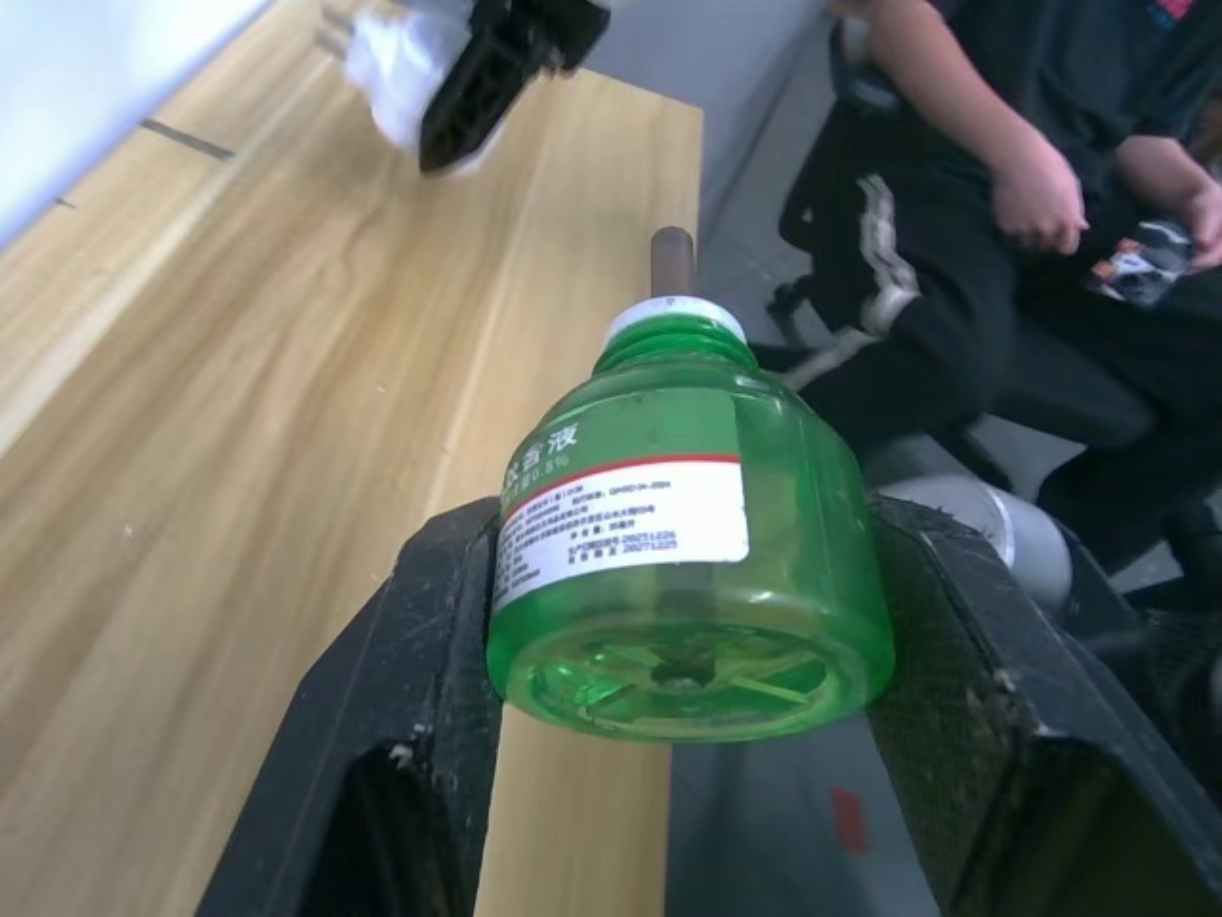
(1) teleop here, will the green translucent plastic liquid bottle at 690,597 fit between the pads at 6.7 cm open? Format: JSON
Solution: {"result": true}
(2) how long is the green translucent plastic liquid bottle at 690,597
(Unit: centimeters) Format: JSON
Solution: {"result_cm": 5.6}
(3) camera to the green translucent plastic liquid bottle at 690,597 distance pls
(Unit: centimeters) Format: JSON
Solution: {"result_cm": 6.6}
